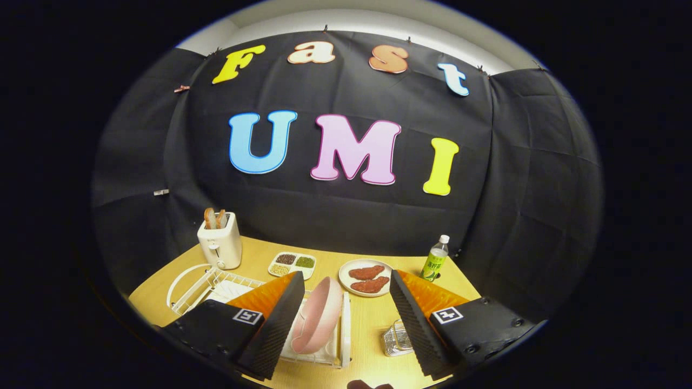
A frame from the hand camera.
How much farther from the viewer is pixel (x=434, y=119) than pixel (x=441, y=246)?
17.9 centimeters.
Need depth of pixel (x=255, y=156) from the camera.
62.9 centimeters.
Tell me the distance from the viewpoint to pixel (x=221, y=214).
50.7 centimeters.
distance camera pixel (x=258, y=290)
9.8 centimeters.
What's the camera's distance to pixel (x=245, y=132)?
59.2 centimeters.
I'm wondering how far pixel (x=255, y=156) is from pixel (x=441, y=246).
77.4 centimeters.
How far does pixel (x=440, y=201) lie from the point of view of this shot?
77.0 centimeters.
